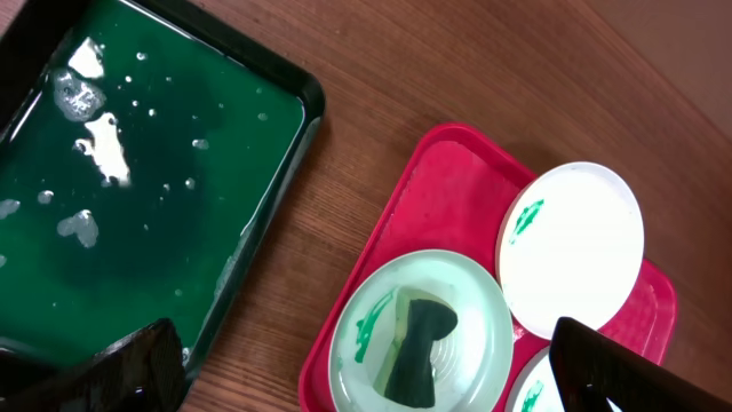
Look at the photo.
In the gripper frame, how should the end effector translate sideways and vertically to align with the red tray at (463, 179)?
9.4 cm right and 6.3 cm down
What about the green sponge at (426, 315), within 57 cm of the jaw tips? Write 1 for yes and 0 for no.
1
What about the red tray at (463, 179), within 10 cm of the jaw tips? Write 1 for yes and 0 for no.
0
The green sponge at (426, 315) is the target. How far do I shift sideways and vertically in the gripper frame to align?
5.1 cm right and 15.3 cm down
